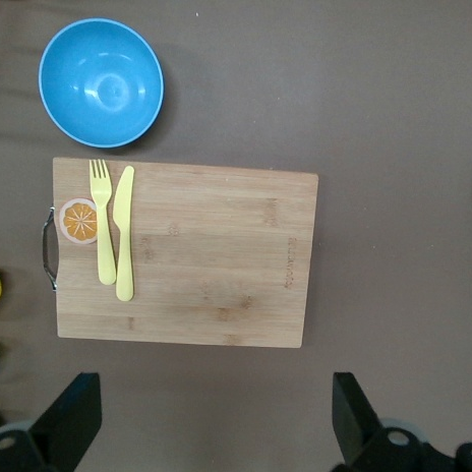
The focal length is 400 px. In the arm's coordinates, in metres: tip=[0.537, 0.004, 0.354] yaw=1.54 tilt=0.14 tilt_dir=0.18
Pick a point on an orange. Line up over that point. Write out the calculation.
Orange: at (77, 217)
Going straight down, the gripper lands at: (226, 221)
Offset right in the image ~ -0.183 m
Offset up in the image ~ 0.010 m
Image right, in the arm's axes = (cos(yaw), sin(yaw)) = (cos(1.54), sin(1.54)) = (0.031, 1.000)
Image up, in the arm's axes = (-sin(yaw), cos(yaw)) = (-1.000, 0.031)
Move = offset right * image right + offset up * image up = -0.183 * (0.031, 1.000) + 0.010 * (-1.000, 0.031) = (-0.016, -0.183) m
Goal = tip + move = (0.537, 0.004) + (-0.016, -0.183) = (0.521, -0.179) m
Length of the move = sqrt((-0.016)**2 + (-0.183)**2) = 0.184 m
Lined up before the move (within 0.02 m)? 0.184 >= 0.02, so no
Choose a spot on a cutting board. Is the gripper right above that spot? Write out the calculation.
Cutting board: at (222, 235)
Going straight down, the gripper lands at: (226, 221)
Offset right in the image ~ -0.004 m
Offset up in the image ~ -0.018 m
Image right, in the arm's axes = (cos(yaw), sin(yaw)) = (cos(1.54), sin(1.54)) = (0.031, 1.000)
Image up, in the arm's axes = (-sin(yaw), cos(yaw)) = (-1.000, 0.031)
Move = offset right * image right + offset up * image up = -0.004 * (0.031, 1.000) + (-0.018) * (-1.000, 0.031) = (0.018, -0.005) m
Goal = tip + move = (0.537, 0.004) + (0.018, -0.005) = (0.555, -0.001) m
Length of the move = sqrt(0.018**2 + (-0.005)**2) = 0.019 m
Lined up (within 0.02 m)? 0.019 < 0.02, so yes
